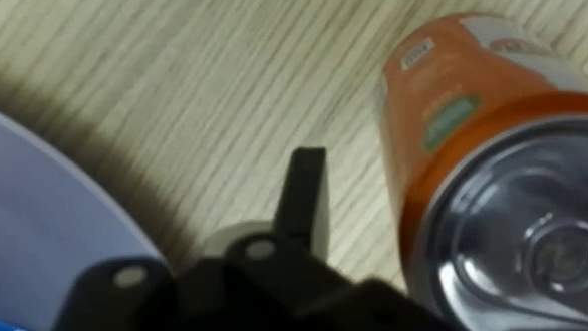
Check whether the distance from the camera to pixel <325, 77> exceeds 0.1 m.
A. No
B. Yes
B. Yes

